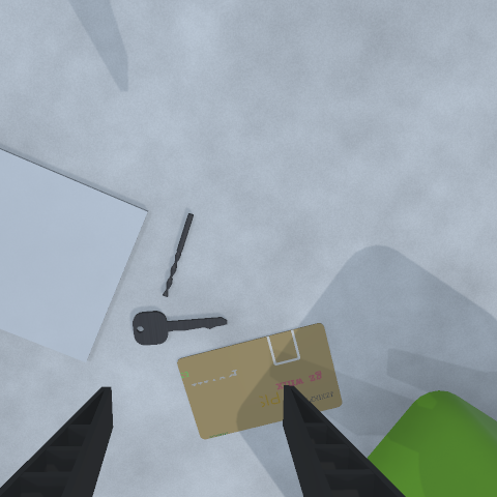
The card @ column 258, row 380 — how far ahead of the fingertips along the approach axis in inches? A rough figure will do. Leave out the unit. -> 4
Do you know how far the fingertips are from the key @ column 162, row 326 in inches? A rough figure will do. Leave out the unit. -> 4
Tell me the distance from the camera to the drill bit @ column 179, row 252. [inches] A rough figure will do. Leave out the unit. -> 11
